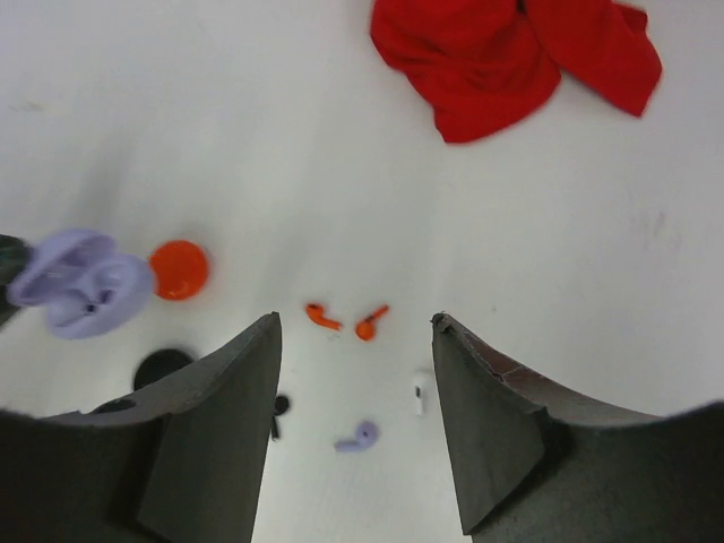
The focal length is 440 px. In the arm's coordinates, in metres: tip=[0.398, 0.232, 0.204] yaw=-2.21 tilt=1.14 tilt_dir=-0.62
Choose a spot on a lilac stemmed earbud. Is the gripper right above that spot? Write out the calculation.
Lilac stemmed earbud: pixel (365, 434)
Where the gripper would land: (371, 357)
Gap right in the image ≈ -0.004 m
Gap up in the image ≈ -0.057 m
Image right, in the arm's axes = (cos(yaw), sin(yaw)) = (cos(-2.21), sin(-2.21)) = (-0.597, -0.803)
Image up, in the arm's axes = (-sin(yaw), cos(yaw)) = (0.803, -0.597)
Move = gap right × image right + gap up × image up = -0.004 × (-0.597, -0.803) + (-0.057) × (0.803, -0.597) = (-0.043, 0.037) m
Goal = tip + move = (0.398, 0.232) + (-0.043, 0.037) = (0.355, 0.269) m
Length of the move = √((-0.043)² + 0.037²) = 0.057 m
Lined up (within 0.02 m)? 0.057 ≥ 0.02, so no
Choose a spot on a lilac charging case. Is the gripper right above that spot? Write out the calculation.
Lilac charging case: pixel (94, 287)
Where the gripper would land: (371, 357)
Gap right in the image ≈ -0.116 m
Gap up in the image ≈ 0.020 m
Image right, in the arm's axes = (cos(yaw), sin(yaw)) = (cos(-2.21), sin(-2.21)) = (-0.597, -0.803)
Image up, in the arm's axes = (-sin(yaw), cos(yaw)) = (0.803, -0.597)
Move = gap right × image right + gap up × image up = -0.116 × (-0.597, -0.803) + 0.020 × (0.803, -0.597) = (0.085, 0.081) m
Goal = tip + move = (0.398, 0.232) + (0.085, 0.081) = (0.483, 0.313) m
Length of the move = √(0.085² + 0.081²) = 0.117 m
Lined up (within 0.02 m)? 0.117 ≥ 0.02, so no
